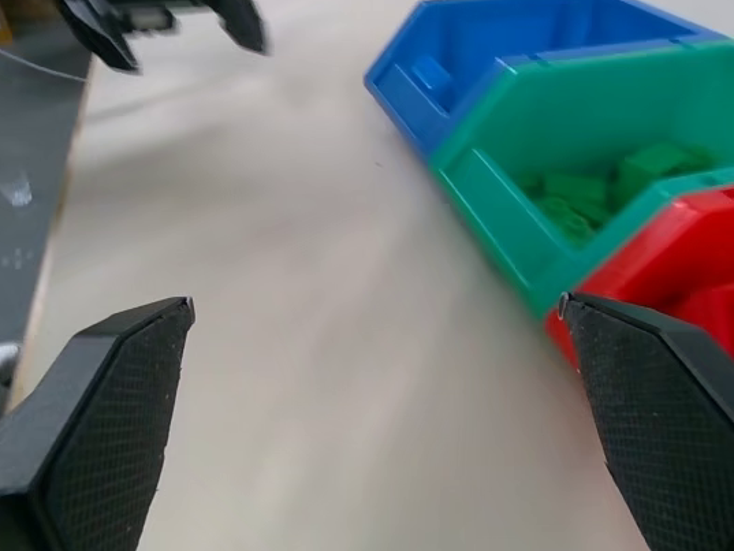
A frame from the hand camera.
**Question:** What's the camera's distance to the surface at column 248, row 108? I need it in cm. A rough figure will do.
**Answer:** Around 43 cm.

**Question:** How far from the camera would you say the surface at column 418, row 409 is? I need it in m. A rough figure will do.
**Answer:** Around 0.22 m.

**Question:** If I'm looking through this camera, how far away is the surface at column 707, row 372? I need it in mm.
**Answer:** Around 69 mm.

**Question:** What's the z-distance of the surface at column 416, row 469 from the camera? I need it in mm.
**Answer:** Around 205 mm.

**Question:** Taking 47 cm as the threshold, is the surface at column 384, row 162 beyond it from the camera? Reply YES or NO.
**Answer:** NO.

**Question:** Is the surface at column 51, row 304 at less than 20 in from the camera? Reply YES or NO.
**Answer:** YES.

